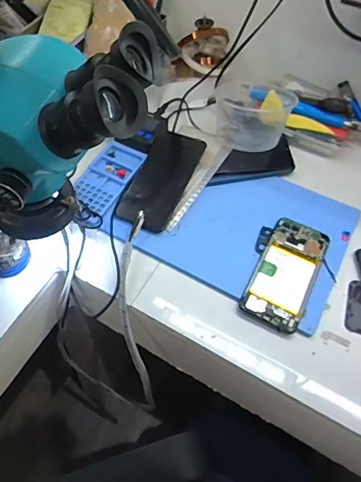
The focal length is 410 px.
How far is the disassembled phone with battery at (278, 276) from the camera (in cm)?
52.6
